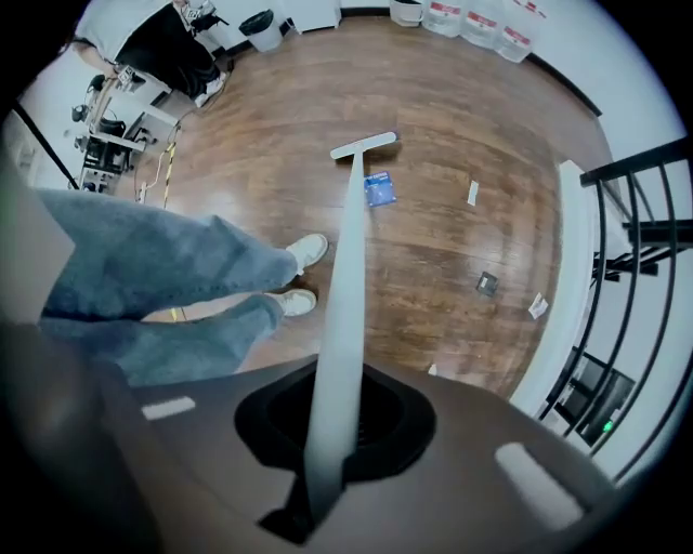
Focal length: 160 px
> Distance of the dark square seen at (487,284) from the lens in cm? Round it. Answer in a sentence.
By my estimate, the dark square seen at (487,284) is 52 cm from the camera.
> is the white strip seen at (473,193) closer than 35 cm to the camera
No
> Camera distance of pixel (249,221) in cm? Round it. Tell me briefly.
Pixel (249,221) lies at roughly 65 cm from the camera.
> Please compute the straight-line distance between pixel (249,221) and the dark square seen at (487,284). Measure in cm. Round it. Answer in a sentence.
Measured in 3D, the distance from pixel (249,221) to the dark square seen at (487,284) is 103 cm.
> How far into the scene is the blue wrapper seen at (380,190), counting from the camera in cm? Round it. Answer in a sentence.
The blue wrapper seen at (380,190) is at a depth of 56 cm.
